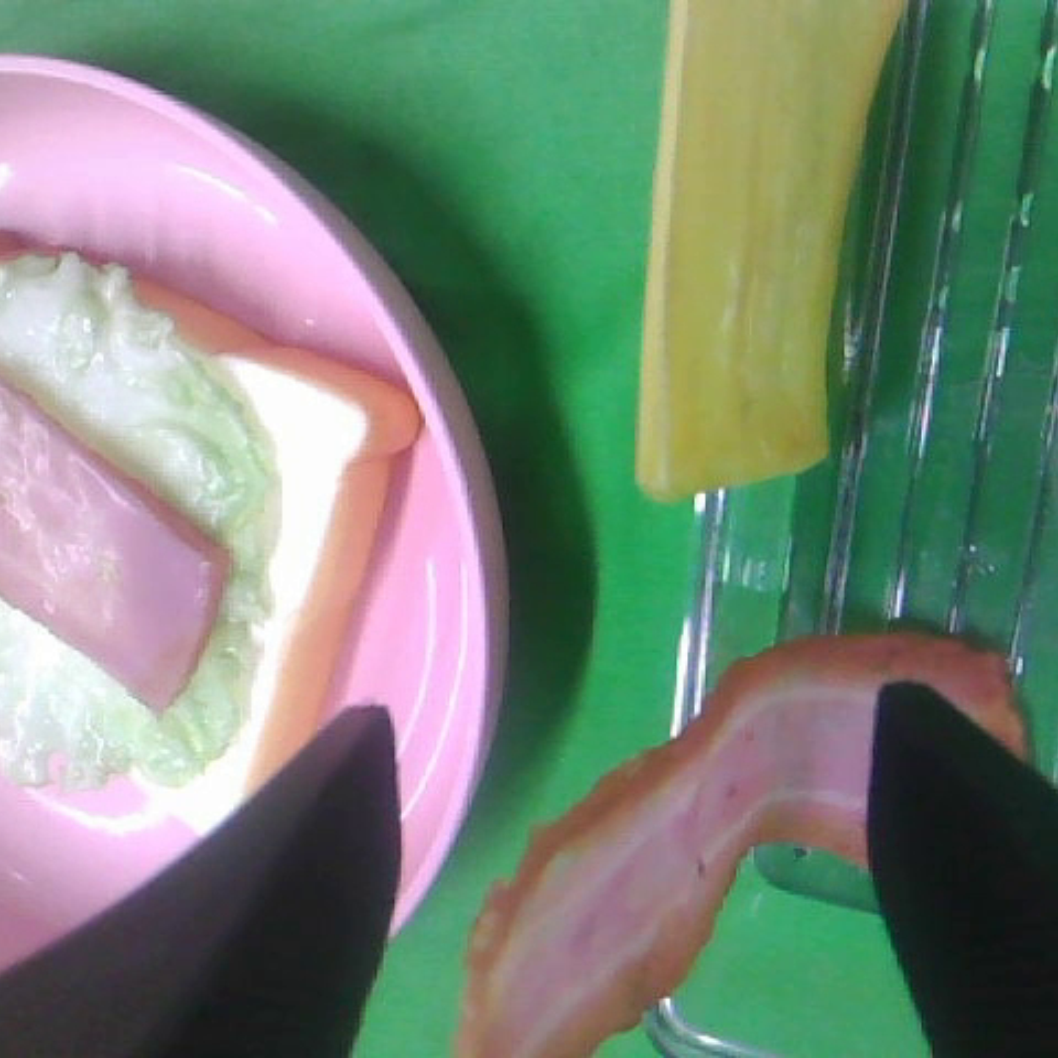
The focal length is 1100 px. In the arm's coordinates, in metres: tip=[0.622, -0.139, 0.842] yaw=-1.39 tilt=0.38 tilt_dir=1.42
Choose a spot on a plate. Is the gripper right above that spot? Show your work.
Plate: at (76, 155)
Spot straight below the gripper: (788, 541)
Gap right in the picture: about -0.157 m
Gap up in the picture: about 0.070 m
Picture right, in the arm's axes = (cos(yaw), sin(yaw)) = (cos(-1.39), sin(-1.39)) = (0.180, -0.984)
Picture up, in the arm's axes = (-sin(yaw), cos(yaw)) = (0.984, 0.180)
Move = gap right * picture right + gap up * picture up = -0.157 * (0.180, -0.984) + 0.070 * (0.984, 0.180) = (0.041, 0.167) m
Target = tip + move = (0.622, -0.139) + (0.041, 0.167) = (0.663, 0.028) m
Distance to move = sqrt(0.041^2 + 0.167^2) = 0.172 m
Lined up (within 0.02 m)? 0.172 >= 0.02, so no
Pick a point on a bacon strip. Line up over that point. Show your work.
Bacon strip: at (23, 505)
Spot straight below the gripper: (788, 541)
Gap right in the picture: about -0.154 m
Gap up in the picture: about -0.001 m
Picture right, in the arm's axes = (cos(yaw), sin(yaw)) = (cos(-1.39), sin(-1.39)) = (0.180, -0.984)
Picture up, in the arm's axes = (-sin(yaw), cos(yaw)) = (0.984, 0.180)
Move = gap right * picture right + gap up * picture up = -0.154 * (0.180, -0.984) + (-0.001) * (0.984, 0.180) = (-0.029, 0.151) m
Target = tip + move = (0.622, -0.139) + (-0.029, 0.151) = (0.593, 0.012) m
Distance to move = sqrt((-0.029)^2 + 0.151^2) = 0.154 m
Lined up before the move (within 0.02 m)? 0.154 >= 0.02, so no
